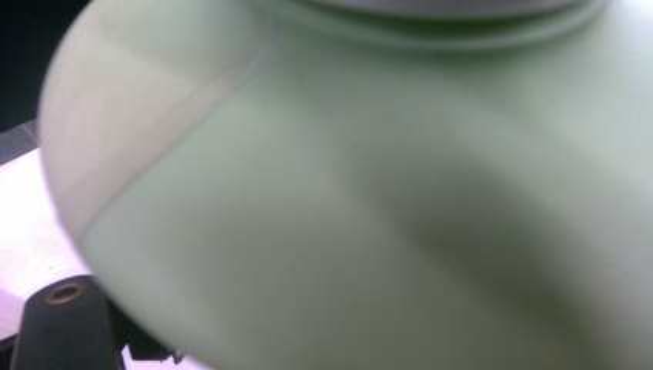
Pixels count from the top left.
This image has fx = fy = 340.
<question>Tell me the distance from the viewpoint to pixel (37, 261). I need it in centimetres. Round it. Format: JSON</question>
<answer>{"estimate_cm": 30}</answer>
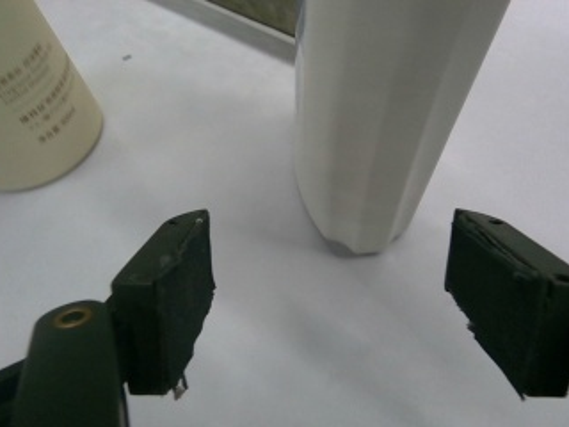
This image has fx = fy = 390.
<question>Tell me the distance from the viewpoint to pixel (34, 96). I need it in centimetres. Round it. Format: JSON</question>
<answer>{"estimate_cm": 17}</answer>
